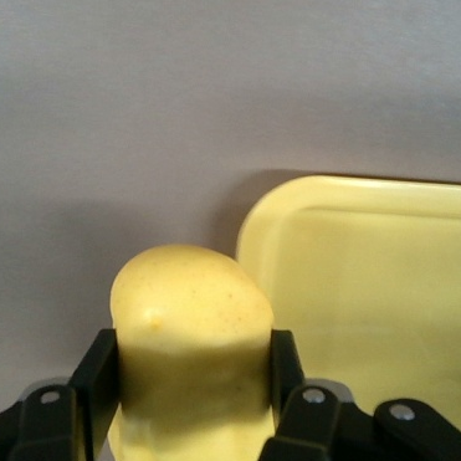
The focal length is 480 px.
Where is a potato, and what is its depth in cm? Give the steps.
Position in the image: (191, 344)
Endpoints: (119, 365), (269, 365)
Apparent size = 269 − 119 = 150 px
Actual size ≈ 4.4 cm
Depth = focal length × actual size ÷ apparent size = 480 × 4.4 ÷ 150 = 14.1 cm
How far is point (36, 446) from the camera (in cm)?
9.2
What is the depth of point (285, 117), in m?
0.24
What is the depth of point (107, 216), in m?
0.25
